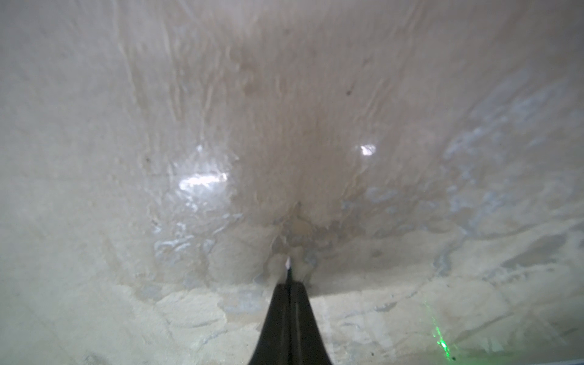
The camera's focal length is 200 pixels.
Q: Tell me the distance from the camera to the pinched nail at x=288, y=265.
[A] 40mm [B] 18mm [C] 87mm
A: C
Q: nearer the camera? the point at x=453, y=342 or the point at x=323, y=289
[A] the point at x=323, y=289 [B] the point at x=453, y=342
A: A
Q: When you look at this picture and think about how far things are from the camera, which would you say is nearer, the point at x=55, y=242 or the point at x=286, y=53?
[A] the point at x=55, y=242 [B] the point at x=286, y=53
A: B
